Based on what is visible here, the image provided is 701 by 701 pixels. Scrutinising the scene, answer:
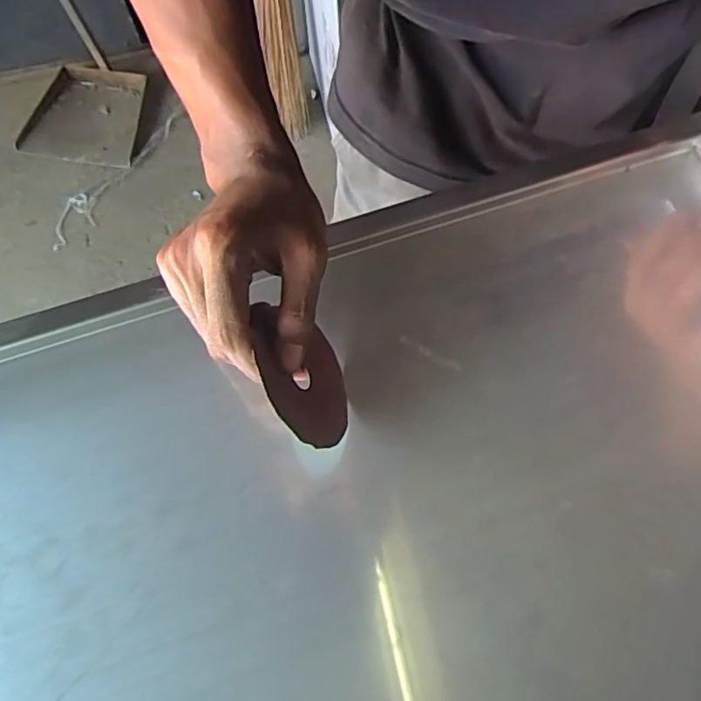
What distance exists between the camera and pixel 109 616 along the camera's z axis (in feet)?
0.988

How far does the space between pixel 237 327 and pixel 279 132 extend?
0.129m

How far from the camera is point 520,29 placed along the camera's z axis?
1.020 feet

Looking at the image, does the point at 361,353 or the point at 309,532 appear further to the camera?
the point at 361,353

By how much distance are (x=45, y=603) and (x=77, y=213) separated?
4.305 ft

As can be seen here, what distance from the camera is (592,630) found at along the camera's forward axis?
0.961 ft

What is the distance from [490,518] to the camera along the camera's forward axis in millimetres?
317

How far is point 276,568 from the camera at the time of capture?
1.021 feet

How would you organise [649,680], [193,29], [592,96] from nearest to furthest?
[649,680], [193,29], [592,96]

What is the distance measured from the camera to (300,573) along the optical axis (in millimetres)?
309

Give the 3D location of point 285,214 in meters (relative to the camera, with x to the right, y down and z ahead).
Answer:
(-0.034, -0.072, 0.298)

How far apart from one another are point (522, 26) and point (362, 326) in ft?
0.627

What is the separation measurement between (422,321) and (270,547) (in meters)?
0.167

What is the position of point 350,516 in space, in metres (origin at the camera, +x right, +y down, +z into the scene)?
(0.000, 0.093, 0.319)

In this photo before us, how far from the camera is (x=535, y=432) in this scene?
1.098 feet

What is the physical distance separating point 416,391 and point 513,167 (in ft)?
0.768

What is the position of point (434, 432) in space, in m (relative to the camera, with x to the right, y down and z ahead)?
(0.050, 0.048, 0.337)

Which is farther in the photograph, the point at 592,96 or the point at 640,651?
the point at 592,96

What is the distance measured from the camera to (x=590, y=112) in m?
0.411

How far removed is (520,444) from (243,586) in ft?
0.573

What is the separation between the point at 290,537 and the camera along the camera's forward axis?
1.037 feet

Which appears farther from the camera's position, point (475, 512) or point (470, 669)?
point (475, 512)

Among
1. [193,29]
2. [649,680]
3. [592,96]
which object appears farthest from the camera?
[592,96]
